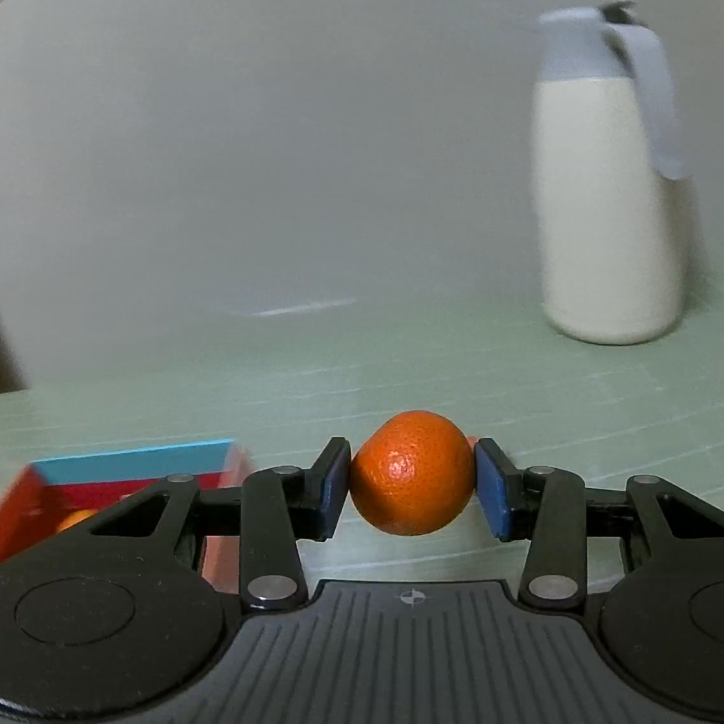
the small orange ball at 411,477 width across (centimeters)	3.8
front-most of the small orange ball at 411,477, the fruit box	small orange ball
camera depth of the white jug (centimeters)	30.0
